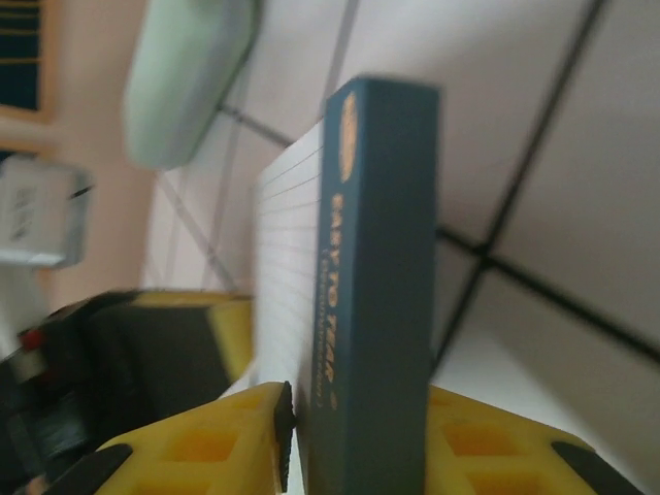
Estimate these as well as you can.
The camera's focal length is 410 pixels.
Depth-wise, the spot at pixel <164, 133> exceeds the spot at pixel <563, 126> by 8.0 in.
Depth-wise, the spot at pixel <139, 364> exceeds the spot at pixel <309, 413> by 3.5 in.
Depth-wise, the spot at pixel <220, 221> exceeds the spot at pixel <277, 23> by 2.5 in.
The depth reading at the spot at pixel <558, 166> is 3.7 in.
